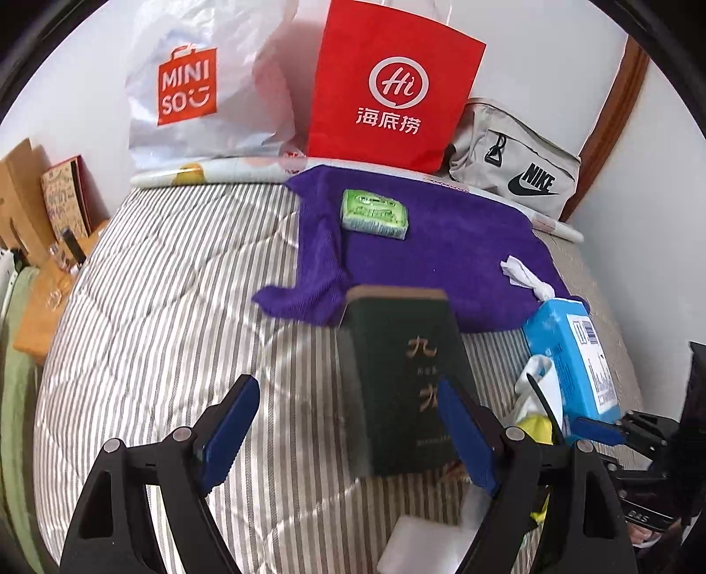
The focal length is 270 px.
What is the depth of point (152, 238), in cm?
24.6
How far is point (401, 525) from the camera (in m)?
0.141
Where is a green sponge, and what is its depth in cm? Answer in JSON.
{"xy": [374, 213], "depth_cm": 28.4}
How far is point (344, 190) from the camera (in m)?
0.303
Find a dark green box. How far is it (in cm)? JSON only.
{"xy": [397, 375], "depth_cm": 14.9}
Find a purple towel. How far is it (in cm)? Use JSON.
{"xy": [441, 247], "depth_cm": 31.7}
